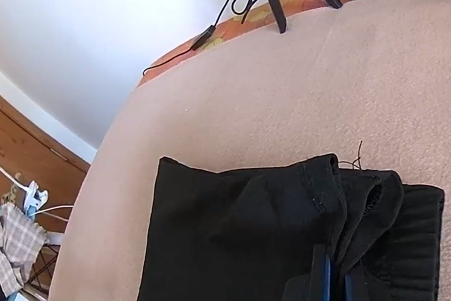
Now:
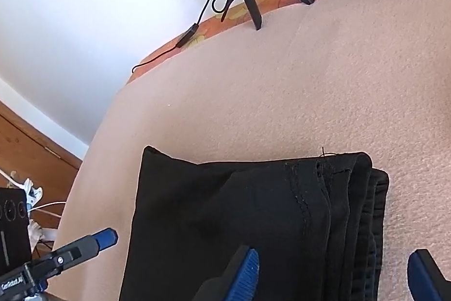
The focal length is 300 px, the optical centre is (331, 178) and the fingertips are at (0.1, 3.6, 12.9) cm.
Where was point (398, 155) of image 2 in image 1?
out of view
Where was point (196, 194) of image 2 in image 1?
[216, 204]
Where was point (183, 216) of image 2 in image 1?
[203, 226]
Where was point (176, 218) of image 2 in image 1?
[195, 228]
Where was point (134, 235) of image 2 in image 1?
[149, 245]
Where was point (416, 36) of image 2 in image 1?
out of view
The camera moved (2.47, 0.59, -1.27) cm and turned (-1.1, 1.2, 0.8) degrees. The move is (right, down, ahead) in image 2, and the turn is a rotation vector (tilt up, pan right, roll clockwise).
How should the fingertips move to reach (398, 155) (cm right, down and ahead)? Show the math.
Same point in image 1: out of view, so can't triangulate
Estimated depth ≈ 17.3 cm
Right of the camera = (x − centre x) × depth ÷ focal length = (398 − 331) × 17.3 ÷ 300 = 3.9 cm
Down from the camera = (y − centre y) × depth ÷ focal length = (155 − 178) × 17.3 ÷ 300 = -1.3 cm
From the fingertips = (right, down, depth) − fingertips = (3.9, -1.3, 17.3) − (0.1, 3.6, 12.9) = (3.8, -4.9, 4.4) cm
Would closing now pinch that exact spot? no
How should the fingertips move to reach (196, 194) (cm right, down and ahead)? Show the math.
Same point in image 1: (216, 204)
Lens distortion: too large to triangulate
Estimated depth ≈ 20.4 cm
Right of the camera ≈ -9.9 cm
Down from the camera ≈ 1.2 cm
From the fingertips = (right, down, depth) − fingertips = (-9.9, 1.2, 20.4) − (0.1, 3.6, 12.9) = (-10.0, -2.4, 7.5) cm
Would closing now pinch that exact spot? no
